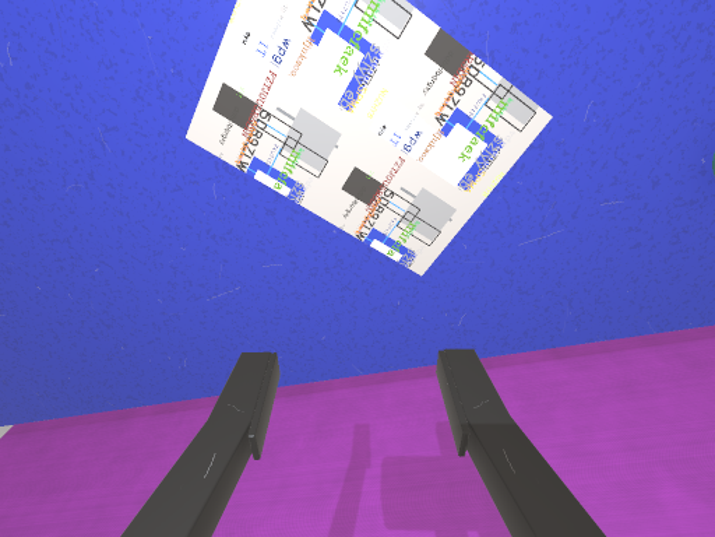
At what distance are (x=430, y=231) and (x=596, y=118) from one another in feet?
0.62

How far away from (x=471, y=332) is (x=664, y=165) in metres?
0.27

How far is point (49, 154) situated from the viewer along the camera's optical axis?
1.254 ft

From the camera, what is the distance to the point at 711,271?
1.408 ft

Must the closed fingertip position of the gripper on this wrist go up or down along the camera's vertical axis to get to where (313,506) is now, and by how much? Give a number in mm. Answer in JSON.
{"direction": "down", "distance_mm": 334}

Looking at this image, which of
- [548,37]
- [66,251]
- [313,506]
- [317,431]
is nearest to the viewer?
[548,37]

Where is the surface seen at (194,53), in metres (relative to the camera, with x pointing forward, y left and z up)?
(0.336, 0.149, 0.197)

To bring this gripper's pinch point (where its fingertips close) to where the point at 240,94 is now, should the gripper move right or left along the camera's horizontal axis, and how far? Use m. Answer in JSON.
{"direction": "left", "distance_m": 0.112}

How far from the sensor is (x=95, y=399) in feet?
1.82

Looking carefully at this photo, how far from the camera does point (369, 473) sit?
0.59 m

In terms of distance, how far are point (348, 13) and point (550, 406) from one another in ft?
2.11

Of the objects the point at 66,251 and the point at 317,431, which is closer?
the point at 66,251

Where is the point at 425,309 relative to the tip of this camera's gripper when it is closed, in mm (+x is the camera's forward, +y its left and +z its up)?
(344, -86, -22)

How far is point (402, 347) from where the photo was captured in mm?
494

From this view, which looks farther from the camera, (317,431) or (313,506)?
(317,431)

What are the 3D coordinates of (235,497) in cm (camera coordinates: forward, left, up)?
(60.1, 20.1, -37.5)

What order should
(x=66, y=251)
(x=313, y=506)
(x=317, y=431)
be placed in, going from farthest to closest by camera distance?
(x=317, y=431), (x=313, y=506), (x=66, y=251)

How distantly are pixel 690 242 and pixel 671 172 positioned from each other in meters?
0.09

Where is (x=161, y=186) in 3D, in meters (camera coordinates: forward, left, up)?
(0.396, 0.212, 0.088)

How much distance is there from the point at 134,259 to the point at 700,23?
610 mm

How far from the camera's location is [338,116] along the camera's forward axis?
358mm

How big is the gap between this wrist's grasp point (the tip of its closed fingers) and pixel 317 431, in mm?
627

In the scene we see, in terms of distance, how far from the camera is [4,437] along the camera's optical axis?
33.55 inches

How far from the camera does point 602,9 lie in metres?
0.31

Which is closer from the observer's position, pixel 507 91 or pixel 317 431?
pixel 507 91

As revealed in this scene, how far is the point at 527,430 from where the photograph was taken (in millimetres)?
595

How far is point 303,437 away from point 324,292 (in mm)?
361
